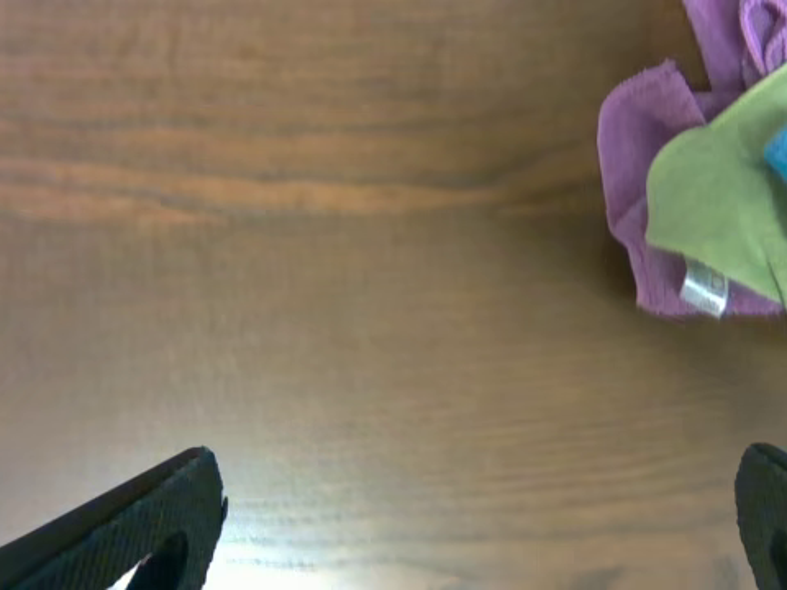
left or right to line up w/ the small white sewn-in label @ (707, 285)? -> right
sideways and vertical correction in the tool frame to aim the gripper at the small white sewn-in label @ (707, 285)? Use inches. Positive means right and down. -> (4.4, 1.2)
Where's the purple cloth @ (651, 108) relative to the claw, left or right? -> right
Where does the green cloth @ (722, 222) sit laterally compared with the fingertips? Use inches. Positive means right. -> 4.4
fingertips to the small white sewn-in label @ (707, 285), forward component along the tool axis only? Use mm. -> 162
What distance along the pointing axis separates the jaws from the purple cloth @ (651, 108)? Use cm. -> 20.7
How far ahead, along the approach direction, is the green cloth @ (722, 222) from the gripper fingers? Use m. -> 0.157
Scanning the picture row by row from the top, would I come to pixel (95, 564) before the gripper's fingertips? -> no
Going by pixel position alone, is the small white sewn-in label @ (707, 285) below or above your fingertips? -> above
